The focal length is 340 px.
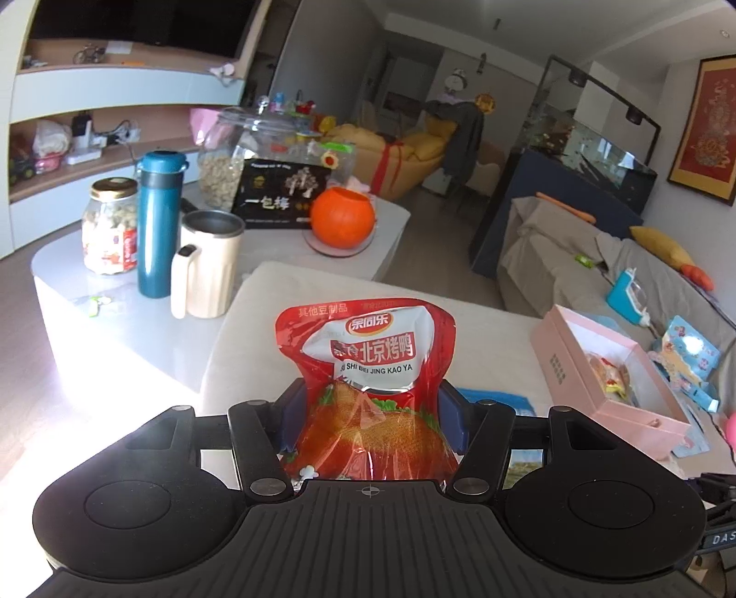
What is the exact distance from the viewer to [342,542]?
0.150ft

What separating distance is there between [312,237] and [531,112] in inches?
75.51

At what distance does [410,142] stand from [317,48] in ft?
6.56

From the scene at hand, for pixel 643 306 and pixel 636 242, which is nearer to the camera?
pixel 643 306

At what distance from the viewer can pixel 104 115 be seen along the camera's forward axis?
128.1 cm

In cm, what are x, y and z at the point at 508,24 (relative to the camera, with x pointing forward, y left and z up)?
(293.0, -172.7, 346.7)

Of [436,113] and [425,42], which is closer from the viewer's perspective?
[436,113]

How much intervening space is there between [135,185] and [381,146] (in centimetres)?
160.9

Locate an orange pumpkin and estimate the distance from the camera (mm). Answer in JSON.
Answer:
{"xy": [343, 221], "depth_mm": 754}

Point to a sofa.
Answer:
[598, 267]

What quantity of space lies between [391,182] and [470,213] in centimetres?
199.2

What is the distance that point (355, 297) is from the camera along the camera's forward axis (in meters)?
0.41

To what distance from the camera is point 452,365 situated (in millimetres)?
359

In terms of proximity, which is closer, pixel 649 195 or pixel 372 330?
pixel 372 330

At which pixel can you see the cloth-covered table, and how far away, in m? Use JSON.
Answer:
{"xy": [258, 313], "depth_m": 0.332}

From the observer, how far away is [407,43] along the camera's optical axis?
177.21 inches

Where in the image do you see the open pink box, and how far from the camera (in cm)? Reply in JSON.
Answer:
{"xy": [557, 364], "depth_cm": 37.8}

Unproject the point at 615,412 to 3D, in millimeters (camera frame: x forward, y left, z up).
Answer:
(273, -252, -111)

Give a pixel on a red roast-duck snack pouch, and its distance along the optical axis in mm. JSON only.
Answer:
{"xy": [368, 354], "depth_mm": 153}

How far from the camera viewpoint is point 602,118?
2600 mm

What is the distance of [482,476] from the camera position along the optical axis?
0.06m

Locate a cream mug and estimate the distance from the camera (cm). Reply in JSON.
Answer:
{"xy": [207, 267], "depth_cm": 41.5}

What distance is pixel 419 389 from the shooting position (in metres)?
0.14
